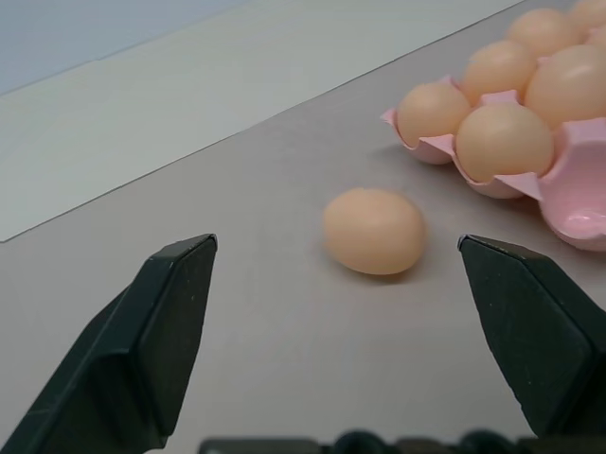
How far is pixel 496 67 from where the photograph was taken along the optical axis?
0.208m

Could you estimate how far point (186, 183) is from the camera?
0.269 metres

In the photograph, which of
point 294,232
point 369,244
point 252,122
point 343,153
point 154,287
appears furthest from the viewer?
point 252,122

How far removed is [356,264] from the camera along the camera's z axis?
0.171m

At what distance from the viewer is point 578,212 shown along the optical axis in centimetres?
16.8

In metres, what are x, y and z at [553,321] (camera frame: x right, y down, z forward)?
(0.045, 0.017, 0.066)

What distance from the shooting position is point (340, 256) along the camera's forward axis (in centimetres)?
17.4

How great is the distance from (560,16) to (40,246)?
0.363 metres

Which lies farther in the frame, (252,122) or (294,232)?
(252,122)

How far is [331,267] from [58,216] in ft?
0.697

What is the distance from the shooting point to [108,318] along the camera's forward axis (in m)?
0.064

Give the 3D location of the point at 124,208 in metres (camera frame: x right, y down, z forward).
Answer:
(-0.125, -0.014, 0.261)

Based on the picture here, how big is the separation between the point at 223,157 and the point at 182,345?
22.4cm

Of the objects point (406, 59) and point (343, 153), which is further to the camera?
point (406, 59)

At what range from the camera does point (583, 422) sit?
0.062m

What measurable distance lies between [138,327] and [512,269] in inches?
2.93

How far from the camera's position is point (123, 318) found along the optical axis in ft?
0.208

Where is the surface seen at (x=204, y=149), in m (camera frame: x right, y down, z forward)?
(-0.078, -0.062, 0.297)

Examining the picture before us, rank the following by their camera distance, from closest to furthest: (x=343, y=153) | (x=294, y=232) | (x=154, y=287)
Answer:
(x=154, y=287)
(x=294, y=232)
(x=343, y=153)

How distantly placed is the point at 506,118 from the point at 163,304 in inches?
6.64

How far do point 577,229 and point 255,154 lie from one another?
201 mm

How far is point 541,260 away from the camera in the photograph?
7.7cm

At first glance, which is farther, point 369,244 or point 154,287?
point 369,244
